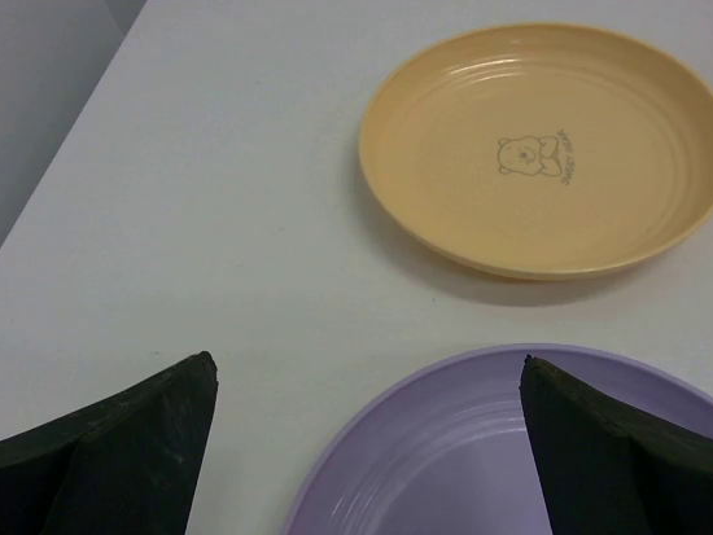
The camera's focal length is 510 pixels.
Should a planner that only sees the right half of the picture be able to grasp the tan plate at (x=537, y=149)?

yes

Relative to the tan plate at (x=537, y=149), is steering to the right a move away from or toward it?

toward

